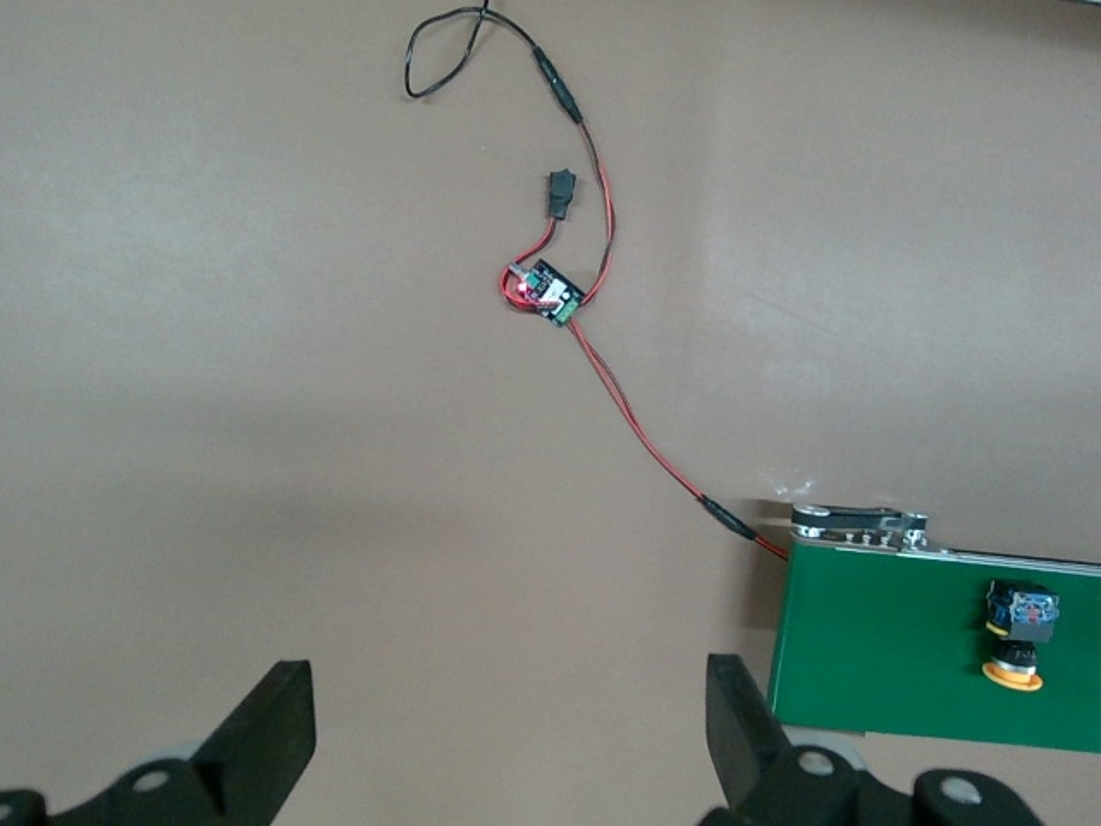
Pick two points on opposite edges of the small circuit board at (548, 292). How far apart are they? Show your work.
Actual span ~ 4.9 cm
Edge pixels: (526, 273), (572, 312)
Apparent span = sqrt((572 - 526)**2 + (312 - 273)**2) = 60 px
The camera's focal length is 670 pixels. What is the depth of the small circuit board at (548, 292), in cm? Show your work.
Distance from the camera = focal length * actual span / apparent span = 670 * 4.9 / 60 = 54.7 cm
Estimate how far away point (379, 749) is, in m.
0.60
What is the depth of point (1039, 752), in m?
0.61
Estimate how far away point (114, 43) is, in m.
0.53
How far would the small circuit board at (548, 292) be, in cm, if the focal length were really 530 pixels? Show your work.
Distance from the camera = focal length * actual span / apparent span = 530 * 4.9 / 60 = 43.3 cm
